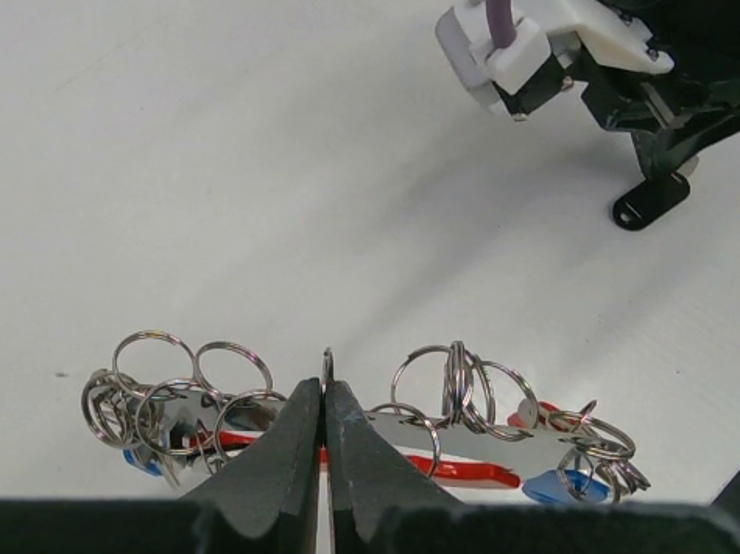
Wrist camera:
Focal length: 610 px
The distance between the lens and point column 74, row 2 is 44 centimetres.
Compared with point column 111, row 360, point column 449, row 131 is farther from the lens by 6 centimetres.
Point column 47, row 269 sits 35 centimetres from the camera.
The estimated depth of point column 637, row 346 from the camera is 32 centimetres.
The distance from the camera to point column 212, row 279 comes out to 34 centimetres.
Measured from the camera, point column 377, row 394 is 31 centimetres away.
